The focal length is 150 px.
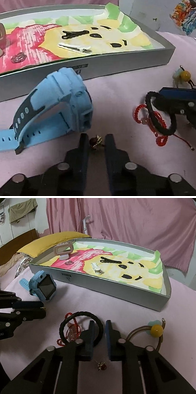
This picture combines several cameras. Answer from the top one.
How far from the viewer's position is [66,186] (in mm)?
64

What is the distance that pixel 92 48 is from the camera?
22.0 centimetres

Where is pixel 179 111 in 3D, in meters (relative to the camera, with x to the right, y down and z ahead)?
(0.088, 0.014, 0.140)

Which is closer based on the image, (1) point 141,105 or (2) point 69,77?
(2) point 69,77

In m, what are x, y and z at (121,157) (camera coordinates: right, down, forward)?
(0.014, 0.036, 0.084)

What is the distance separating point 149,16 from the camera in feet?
3.836

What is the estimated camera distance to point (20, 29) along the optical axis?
245mm

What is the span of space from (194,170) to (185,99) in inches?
3.20

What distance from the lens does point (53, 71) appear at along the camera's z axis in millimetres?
135

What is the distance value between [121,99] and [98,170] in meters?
0.085

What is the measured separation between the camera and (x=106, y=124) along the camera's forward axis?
140 mm

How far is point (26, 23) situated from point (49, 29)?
7.2 cm

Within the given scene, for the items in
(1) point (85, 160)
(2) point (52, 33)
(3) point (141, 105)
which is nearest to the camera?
(1) point (85, 160)

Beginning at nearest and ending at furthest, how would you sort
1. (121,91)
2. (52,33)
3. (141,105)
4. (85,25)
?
1. (141,105)
2. (121,91)
3. (52,33)
4. (85,25)

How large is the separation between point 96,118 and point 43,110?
0.214 ft

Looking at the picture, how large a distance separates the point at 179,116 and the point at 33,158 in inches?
6.77

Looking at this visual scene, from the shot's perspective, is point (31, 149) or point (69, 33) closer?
point (31, 149)

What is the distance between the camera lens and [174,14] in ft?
3.026

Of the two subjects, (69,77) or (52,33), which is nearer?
(69,77)

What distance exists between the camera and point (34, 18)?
283 millimetres

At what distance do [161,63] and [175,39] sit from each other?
20.7 cm

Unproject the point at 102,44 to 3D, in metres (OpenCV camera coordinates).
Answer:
(0.008, -0.091, 0.236)

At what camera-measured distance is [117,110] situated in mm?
155
